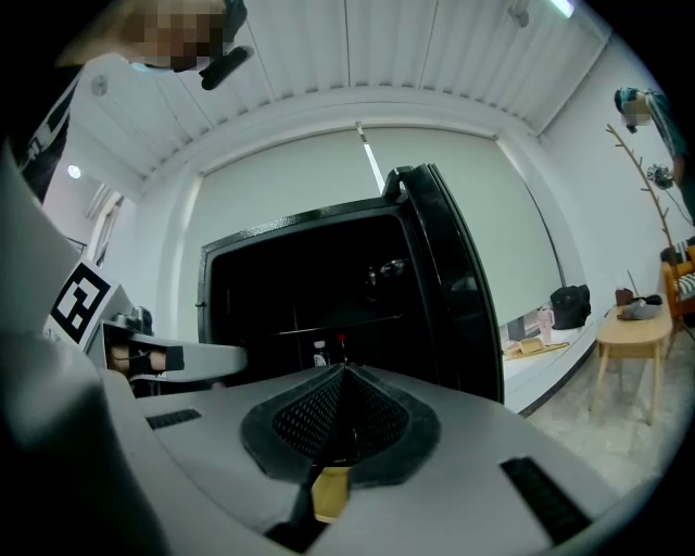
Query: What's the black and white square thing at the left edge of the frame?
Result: It's a printed fiducial marker, like an ArUco tag.
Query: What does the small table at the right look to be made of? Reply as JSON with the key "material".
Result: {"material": "wood"}
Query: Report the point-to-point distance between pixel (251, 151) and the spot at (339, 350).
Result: About 189.8 centimeters.
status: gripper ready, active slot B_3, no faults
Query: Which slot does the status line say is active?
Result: The active slot is B_3.
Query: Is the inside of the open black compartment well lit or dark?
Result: It's mostly dark, with only a few items faintly visible.
